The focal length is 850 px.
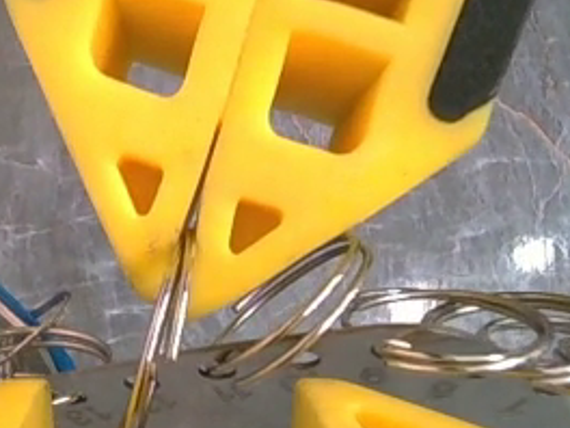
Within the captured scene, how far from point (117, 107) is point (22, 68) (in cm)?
18.0

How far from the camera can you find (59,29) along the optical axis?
83 millimetres

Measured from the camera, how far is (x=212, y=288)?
0.298 ft

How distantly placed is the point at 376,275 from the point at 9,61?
0.127 metres

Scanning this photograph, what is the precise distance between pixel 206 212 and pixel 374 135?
0.019 metres

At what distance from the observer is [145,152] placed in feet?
0.284

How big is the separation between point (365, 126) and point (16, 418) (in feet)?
0.146

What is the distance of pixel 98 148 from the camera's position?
8.6 cm

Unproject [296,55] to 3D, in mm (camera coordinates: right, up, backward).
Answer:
(1, 17, -89)

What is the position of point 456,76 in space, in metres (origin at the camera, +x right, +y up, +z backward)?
(0.016, 0.013, -0.084)

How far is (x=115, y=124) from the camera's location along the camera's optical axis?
86mm

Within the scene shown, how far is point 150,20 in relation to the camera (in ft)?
0.298

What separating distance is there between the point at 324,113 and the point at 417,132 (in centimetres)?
1.8

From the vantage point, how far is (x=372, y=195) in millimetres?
88

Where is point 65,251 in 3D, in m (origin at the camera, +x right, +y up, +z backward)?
(-0.061, -0.011, -0.233)

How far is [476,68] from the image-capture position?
8.4 cm

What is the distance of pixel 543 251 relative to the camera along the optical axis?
0.278 m
